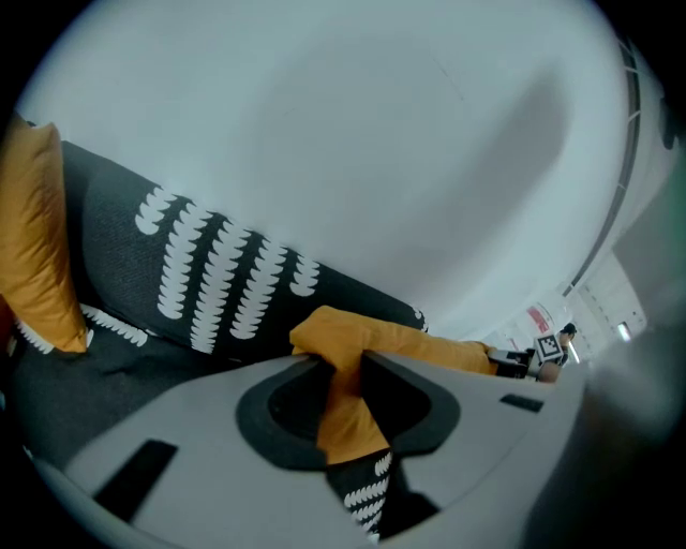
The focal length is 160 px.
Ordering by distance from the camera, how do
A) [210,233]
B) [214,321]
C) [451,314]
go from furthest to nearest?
[451,314] > [214,321] > [210,233]

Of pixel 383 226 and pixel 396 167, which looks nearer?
pixel 396 167

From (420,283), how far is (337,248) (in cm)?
27.0

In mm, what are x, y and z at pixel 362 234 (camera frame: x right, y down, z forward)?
(35, -73, 288)

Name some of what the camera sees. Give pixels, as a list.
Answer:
- orange pillow (346, 403)

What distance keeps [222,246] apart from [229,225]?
0.04 metres

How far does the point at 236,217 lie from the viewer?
0.737 ft

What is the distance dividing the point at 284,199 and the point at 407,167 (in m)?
0.19

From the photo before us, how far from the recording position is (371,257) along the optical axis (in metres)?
0.33

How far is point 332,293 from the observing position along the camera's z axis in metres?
0.31

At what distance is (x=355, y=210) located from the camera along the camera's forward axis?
0.25 metres

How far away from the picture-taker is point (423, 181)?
9.00 inches

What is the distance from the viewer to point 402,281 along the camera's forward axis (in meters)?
0.41

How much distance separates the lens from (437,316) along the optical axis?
611 millimetres

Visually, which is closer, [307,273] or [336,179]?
[336,179]

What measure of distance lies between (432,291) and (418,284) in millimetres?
82

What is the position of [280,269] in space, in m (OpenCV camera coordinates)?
(-0.102, -0.007, 0.252)

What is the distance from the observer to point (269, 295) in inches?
9.88
